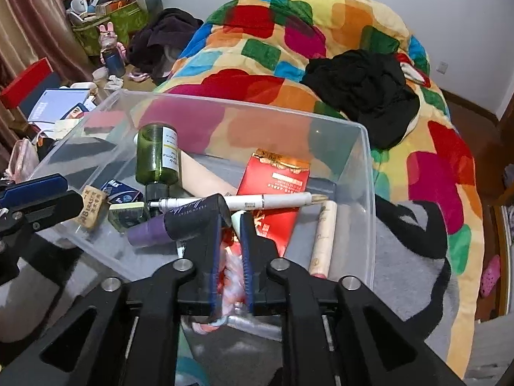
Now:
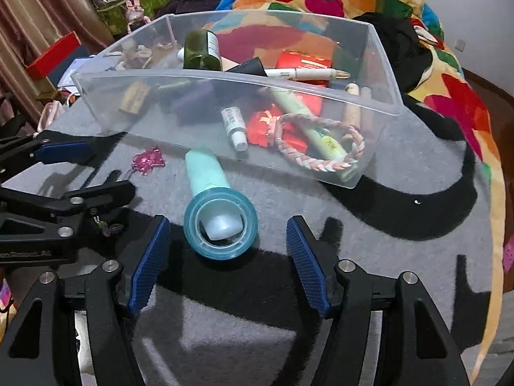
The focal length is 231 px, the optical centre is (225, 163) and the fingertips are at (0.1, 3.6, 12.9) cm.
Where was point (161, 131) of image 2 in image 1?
[117, 253]
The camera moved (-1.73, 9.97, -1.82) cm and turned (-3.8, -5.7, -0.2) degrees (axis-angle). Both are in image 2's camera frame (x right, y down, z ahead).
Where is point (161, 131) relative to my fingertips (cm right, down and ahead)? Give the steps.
Match in image 1: (117, 253)
Lens distortion: too large to triangulate
Estimated depth ~ 18.6 cm
Right of the camera ~ -5.3 cm
Down from the camera ~ -2.7 cm
From the fingertips = (right, down, depth) - fingertips = (-5.3, -2.7, 18.6) - (0.1, 3.6, 12.9) = (-5.4, -6.3, 5.7) cm
Would closing now pinch that exact spot? no
